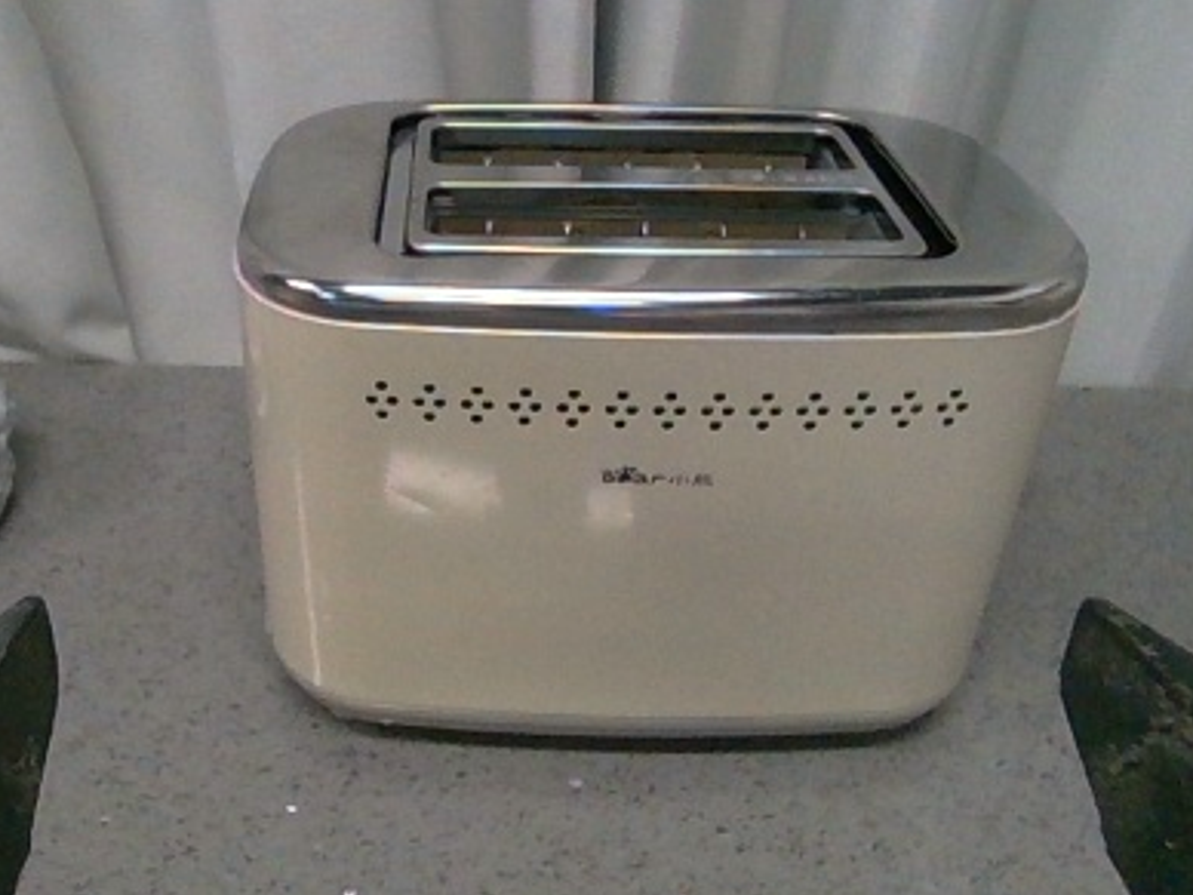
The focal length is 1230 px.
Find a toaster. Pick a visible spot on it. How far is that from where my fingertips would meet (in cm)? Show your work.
Where the fingertips would meet: at (530, 631), depth ≈ 10.0 cm
Toaster: at (650, 404), depth ≈ 34.5 cm
Forward = object depth − fingertip depth = 34.5 − 10.0 = 24.5 cm
Right of the fingertips ≈ 5.3 cm
Down from the fingertips ≈ -0.9 cm
Distance = √(forward² + right² + down²) = √(24.5² + 5.3² + (-0.9)²) = 25.1 cm
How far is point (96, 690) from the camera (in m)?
0.448
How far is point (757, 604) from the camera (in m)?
0.385
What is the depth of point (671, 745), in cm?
42.7
